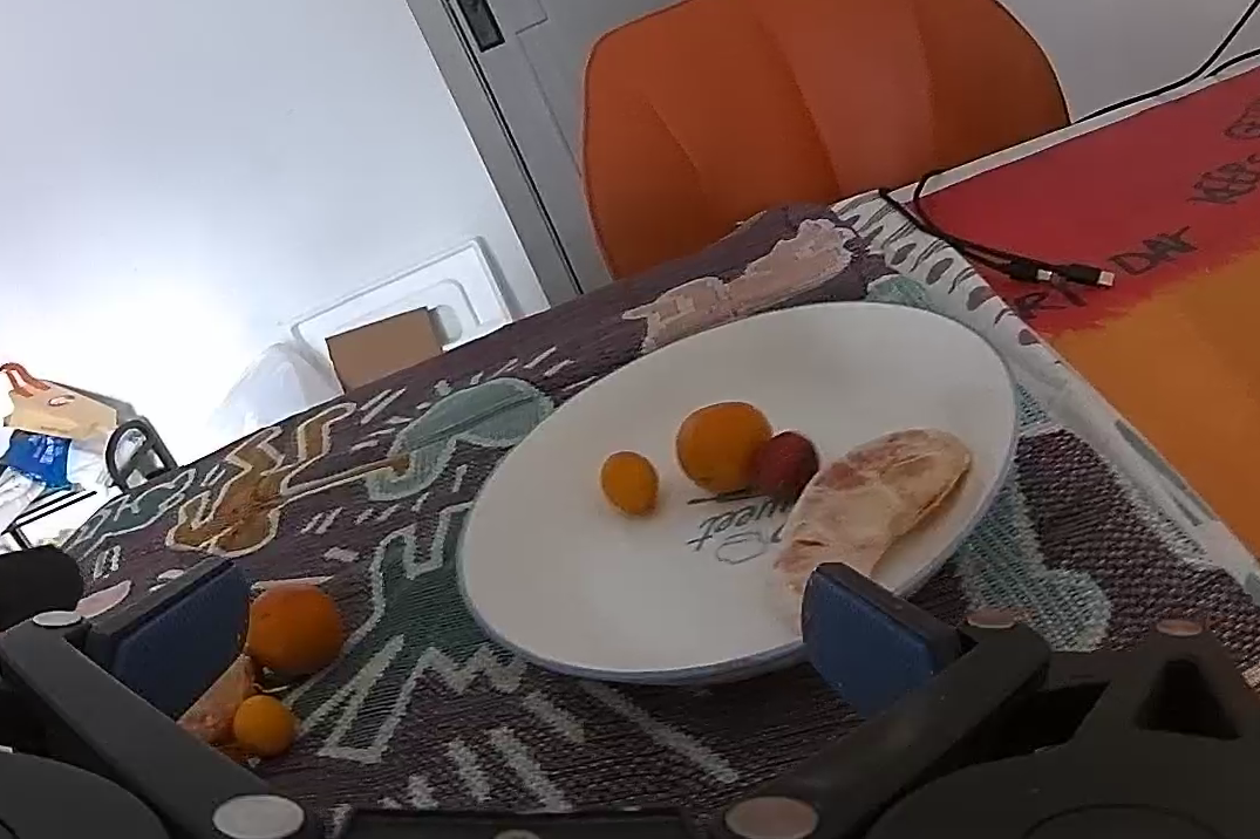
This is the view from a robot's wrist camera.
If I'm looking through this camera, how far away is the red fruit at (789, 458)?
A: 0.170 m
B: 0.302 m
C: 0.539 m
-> B
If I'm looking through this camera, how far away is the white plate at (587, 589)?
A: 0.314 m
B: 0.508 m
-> A
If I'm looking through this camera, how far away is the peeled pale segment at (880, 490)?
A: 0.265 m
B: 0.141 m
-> A
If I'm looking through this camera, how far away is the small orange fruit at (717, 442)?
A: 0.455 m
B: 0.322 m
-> B
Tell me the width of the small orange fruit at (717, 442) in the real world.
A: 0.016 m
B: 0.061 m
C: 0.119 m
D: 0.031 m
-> D
